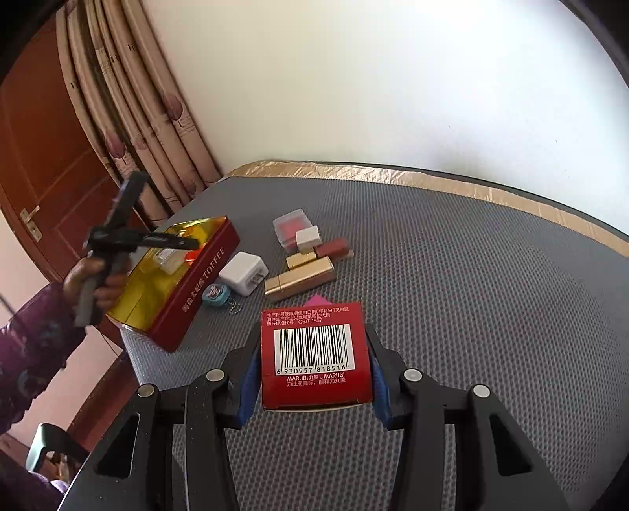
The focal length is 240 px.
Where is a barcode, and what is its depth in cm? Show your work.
Position in the image: (315, 342)
Endpoints: (274, 353), (352, 347)
Apparent size = sqrt((352 - 274)^2 + (353 - 347)^2) = 78 px
Real size ≈ 3.1 cm
Depth = focal length * real size / apparent size = 240 * 3.1 / 78 = 9.5 cm
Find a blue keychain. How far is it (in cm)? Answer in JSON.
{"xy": [215, 295], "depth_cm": 30.5}
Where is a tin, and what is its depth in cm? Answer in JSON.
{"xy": [197, 283], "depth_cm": 32.0}
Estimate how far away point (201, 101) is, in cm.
67.6
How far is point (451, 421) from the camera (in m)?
0.060
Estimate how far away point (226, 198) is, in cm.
63.6
